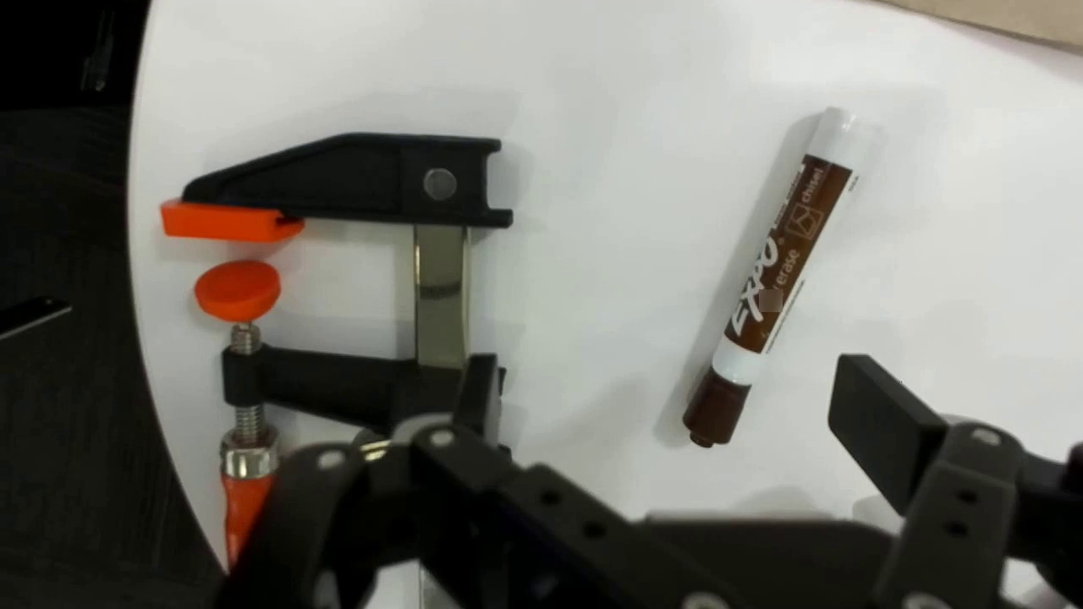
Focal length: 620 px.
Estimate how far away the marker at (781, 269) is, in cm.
19.5
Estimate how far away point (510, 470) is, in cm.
9.8
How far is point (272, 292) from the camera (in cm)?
20.1
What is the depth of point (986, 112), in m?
0.191
